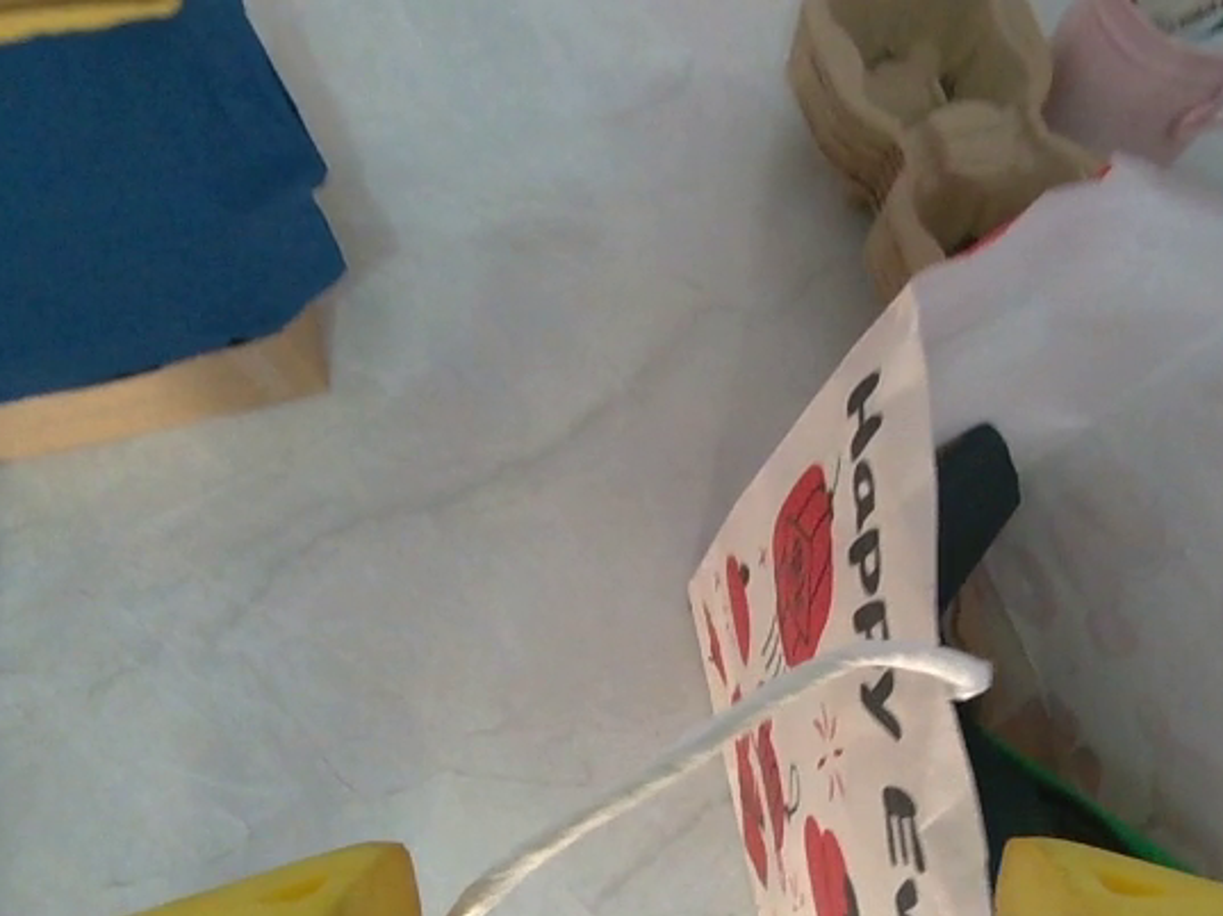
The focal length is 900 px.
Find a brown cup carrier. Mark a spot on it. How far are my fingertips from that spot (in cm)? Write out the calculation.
Where the fingertips would meet: at (705, 888), depth: about 9.3 cm
Brown cup carrier: at (921, 92), depth: about 44.0 cm
Forward = object depth - fingertip depth = 44.0 - 9.3 = 34.7 cm
Right of the fingertips: about 11.0 cm
Down from the fingertips: about -26.2 cm
Total distance = sqrt(forward^2 + right^2 + down^2) = sqrt(34.7^2 + 11.0^2 + (-26.2)^2) = 44.9 cm
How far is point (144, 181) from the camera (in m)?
0.40
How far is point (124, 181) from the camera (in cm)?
40.0
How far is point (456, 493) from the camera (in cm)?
41.2
